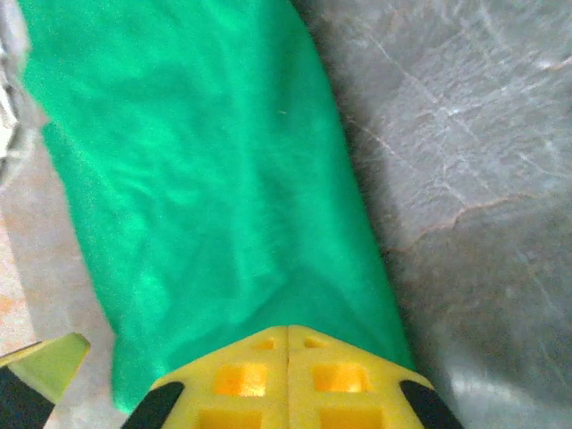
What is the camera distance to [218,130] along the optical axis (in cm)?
12.6

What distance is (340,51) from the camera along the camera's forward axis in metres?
0.10

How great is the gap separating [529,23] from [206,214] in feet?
0.38

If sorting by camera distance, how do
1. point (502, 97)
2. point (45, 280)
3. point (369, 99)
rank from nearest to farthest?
point (502, 97)
point (369, 99)
point (45, 280)

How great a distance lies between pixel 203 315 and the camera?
150 mm

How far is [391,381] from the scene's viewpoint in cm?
6.3

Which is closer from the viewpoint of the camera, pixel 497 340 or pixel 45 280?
pixel 497 340

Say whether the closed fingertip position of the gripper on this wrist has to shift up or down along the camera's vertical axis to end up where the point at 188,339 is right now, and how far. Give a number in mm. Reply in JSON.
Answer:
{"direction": "down", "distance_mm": 23}

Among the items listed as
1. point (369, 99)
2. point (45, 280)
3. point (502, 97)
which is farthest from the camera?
point (45, 280)

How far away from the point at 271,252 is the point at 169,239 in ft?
0.20

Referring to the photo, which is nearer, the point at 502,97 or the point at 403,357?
the point at 502,97

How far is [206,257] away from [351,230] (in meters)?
0.07

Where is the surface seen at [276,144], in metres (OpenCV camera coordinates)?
(-0.004, -0.021, 0.109)

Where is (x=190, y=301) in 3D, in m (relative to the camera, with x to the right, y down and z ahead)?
(-0.044, 0.040, 0.154)

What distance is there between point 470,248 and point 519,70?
40mm

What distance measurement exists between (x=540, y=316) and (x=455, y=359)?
0.02m

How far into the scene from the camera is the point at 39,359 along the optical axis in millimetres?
211

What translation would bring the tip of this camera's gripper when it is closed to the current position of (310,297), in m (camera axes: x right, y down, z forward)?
(0.006, -0.008, 0.019)

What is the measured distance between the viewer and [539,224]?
73mm

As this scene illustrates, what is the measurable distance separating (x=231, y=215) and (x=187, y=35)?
67 millimetres

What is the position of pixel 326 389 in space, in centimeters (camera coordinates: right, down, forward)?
(0.8, 3.7, 7.2)

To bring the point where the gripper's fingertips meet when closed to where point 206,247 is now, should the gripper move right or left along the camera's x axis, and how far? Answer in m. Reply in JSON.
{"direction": "left", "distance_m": 0.034}

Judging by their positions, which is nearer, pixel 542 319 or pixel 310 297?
pixel 542 319

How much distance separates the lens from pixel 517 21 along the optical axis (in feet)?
0.23

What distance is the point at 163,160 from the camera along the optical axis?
150mm

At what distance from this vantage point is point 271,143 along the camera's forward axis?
0.359 ft

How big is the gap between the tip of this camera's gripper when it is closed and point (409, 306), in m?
0.03
